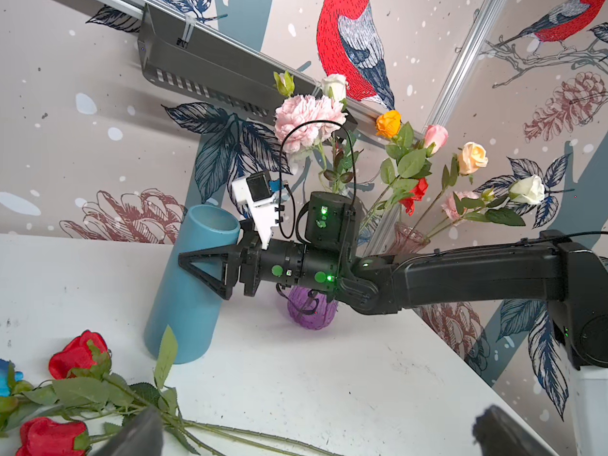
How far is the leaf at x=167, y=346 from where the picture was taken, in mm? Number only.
417
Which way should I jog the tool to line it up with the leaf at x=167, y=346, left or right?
left
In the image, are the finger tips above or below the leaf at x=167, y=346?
below
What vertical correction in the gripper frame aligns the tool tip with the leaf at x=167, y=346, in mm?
down: 218
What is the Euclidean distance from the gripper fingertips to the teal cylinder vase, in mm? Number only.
394
